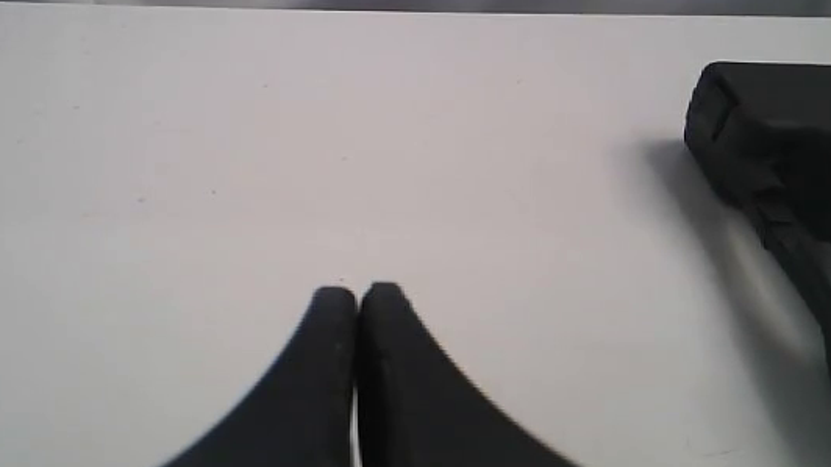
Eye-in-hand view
> What distance along the pointing axis separates the jaws from the case near <786, 160>? Tell me briefly.
284 mm or so.
> Estimate how far the case near <786, 160> sits to the left or right of the gripper tips. Tell me briefly.
Looks like 228 mm right.
